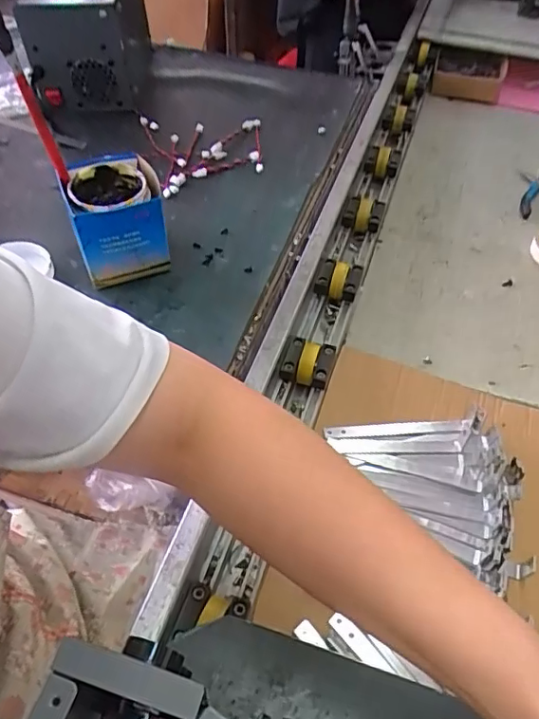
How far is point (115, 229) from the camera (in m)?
0.552
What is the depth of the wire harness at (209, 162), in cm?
77.5
